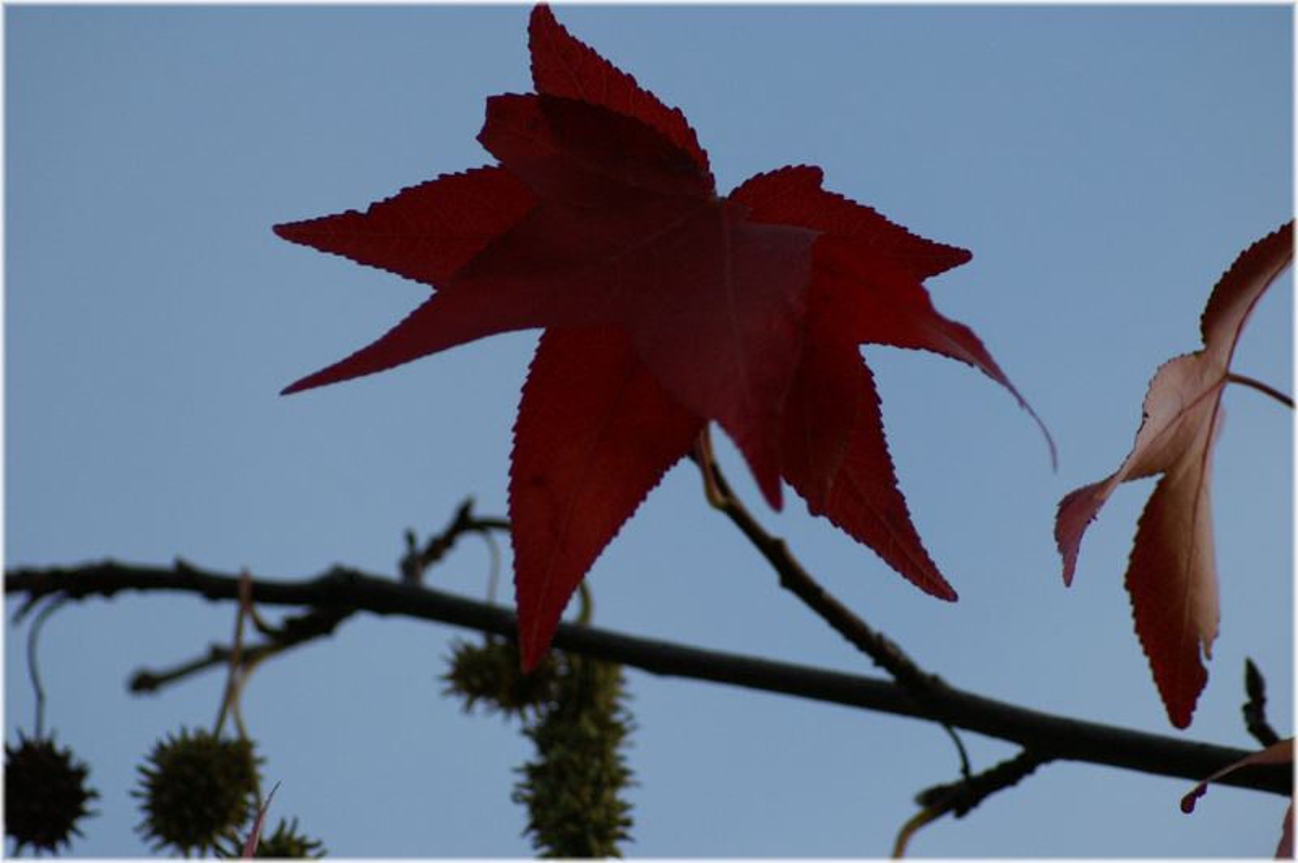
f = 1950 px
Give the depth of the point at x=584, y=386 relative to the camera. In meters, please. Number only.
0.278
Tell me which of the point at x=706, y=315 and the hanging seed pod at x=498, y=677 is more distant from the lens.
hanging seed pod at x=498, y=677
What's the depth to the spiky seed pod at x=197, y=790 in meters? Number only.
0.448
How far into the scene is the point at x=570, y=446, counting from the camera in meters? Number only.
0.277
